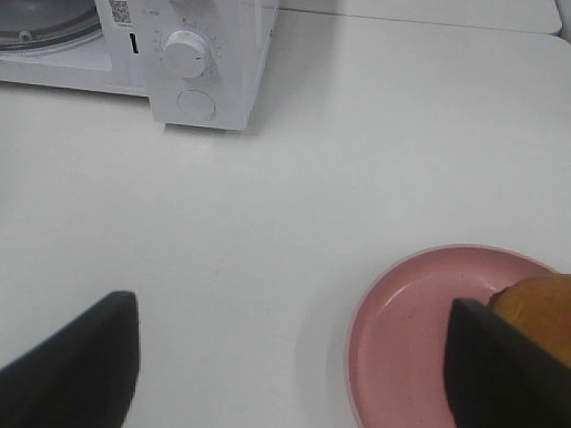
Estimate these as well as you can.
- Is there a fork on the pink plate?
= No, there isn't.
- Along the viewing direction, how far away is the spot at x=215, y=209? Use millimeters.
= 499
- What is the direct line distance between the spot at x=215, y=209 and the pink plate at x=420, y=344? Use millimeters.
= 209
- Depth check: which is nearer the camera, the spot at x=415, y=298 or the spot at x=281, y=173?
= spot at x=415, y=298
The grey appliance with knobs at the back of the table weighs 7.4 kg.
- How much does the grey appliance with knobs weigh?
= 7.4 kg
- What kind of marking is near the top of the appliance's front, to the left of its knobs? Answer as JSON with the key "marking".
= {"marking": "small square black-and-white code"}
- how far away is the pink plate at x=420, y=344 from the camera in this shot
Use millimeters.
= 416
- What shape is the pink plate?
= Round
